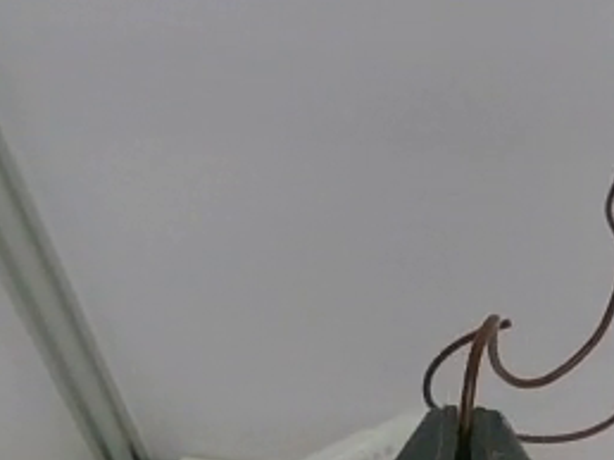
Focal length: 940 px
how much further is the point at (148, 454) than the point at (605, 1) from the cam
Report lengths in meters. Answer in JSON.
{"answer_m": 0.406}
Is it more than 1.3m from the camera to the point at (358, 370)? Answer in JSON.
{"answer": false}
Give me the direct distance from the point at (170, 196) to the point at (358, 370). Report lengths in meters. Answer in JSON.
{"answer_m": 0.191}
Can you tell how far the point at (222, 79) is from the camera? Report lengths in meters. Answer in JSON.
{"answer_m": 0.553}
